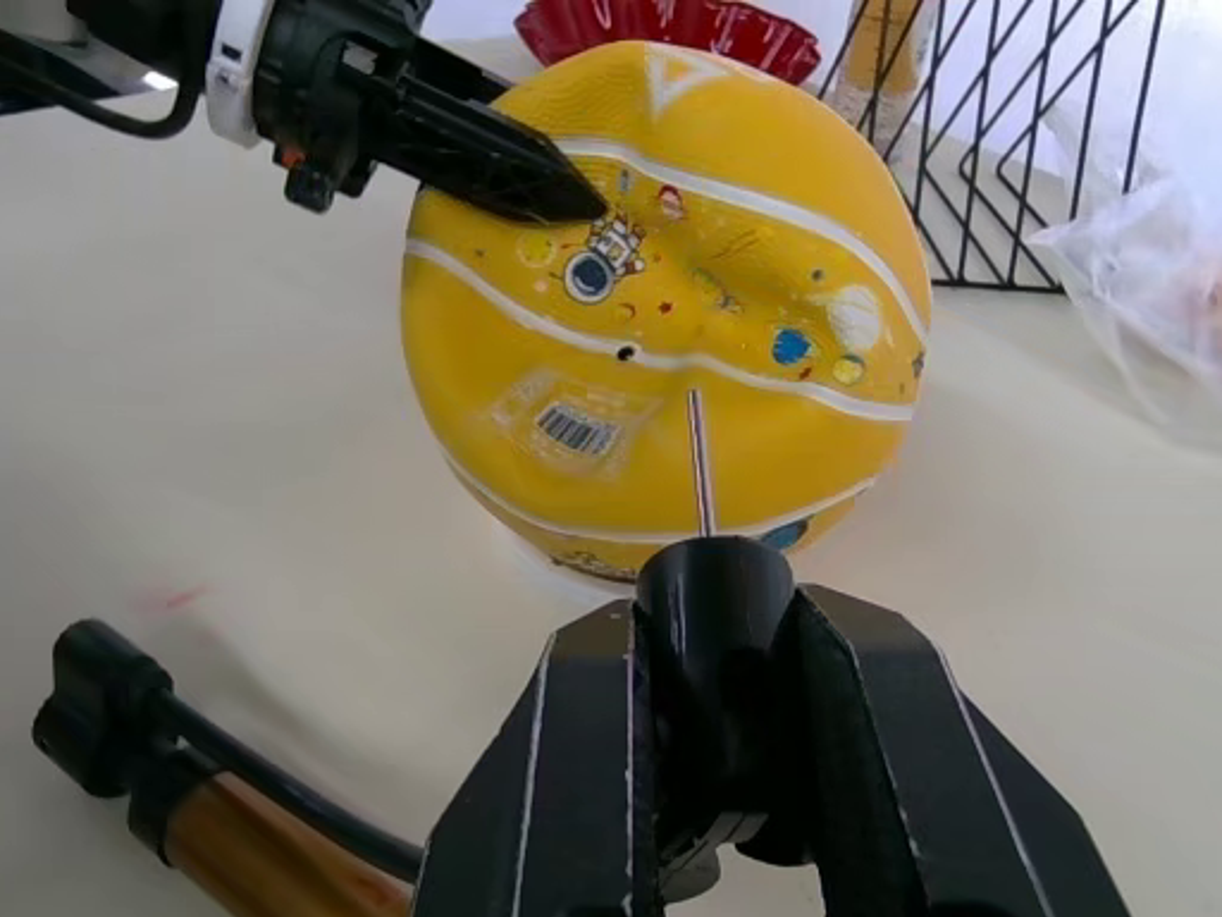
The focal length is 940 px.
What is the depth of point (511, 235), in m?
0.28
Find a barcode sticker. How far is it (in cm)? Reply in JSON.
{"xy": [569, 428], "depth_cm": 27.4}
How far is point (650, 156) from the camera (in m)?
0.27
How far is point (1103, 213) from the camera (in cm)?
43.3
